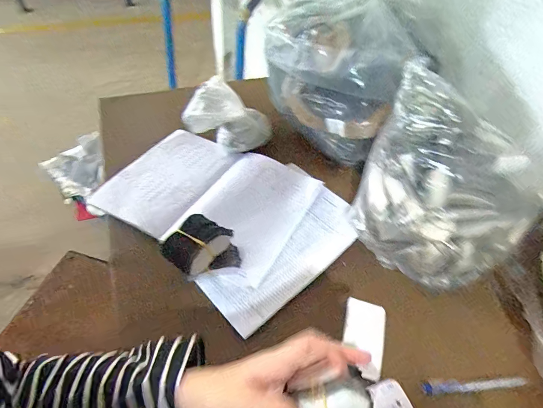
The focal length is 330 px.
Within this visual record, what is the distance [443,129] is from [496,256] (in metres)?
0.184

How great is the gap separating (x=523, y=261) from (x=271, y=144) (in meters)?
0.459

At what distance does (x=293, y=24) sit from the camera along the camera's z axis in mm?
622

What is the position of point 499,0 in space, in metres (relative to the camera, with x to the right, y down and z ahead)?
(0.386, -0.344, 0.554)

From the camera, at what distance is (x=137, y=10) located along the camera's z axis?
2.166 metres

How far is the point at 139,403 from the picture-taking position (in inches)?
12.21

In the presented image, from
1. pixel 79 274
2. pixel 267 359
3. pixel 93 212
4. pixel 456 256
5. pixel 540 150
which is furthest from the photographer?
pixel 93 212

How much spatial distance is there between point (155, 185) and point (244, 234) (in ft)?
0.645

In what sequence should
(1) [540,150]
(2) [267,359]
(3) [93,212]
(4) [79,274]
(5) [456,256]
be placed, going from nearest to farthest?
(2) [267,359] → (5) [456,256] → (1) [540,150] → (4) [79,274] → (3) [93,212]

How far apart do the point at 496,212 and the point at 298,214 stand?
285mm

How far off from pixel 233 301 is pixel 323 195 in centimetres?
25.5

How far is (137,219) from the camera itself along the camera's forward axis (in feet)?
1.741

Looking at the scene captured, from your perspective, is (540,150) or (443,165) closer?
(443,165)

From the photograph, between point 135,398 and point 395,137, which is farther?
point 395,137

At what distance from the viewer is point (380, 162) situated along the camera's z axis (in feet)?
1.587

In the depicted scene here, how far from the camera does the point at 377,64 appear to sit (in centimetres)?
54.7

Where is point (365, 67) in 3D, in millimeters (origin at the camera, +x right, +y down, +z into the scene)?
(159, -231, 556)

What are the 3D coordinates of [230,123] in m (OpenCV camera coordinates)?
(-0.083, -0.163, 0.660)

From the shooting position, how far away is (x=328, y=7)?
0.574 m

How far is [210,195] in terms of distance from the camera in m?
0.579

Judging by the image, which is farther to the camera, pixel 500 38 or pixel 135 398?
pixel 500 38

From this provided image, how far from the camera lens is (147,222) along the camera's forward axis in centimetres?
52.6

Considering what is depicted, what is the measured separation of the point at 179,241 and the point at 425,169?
34.3cm
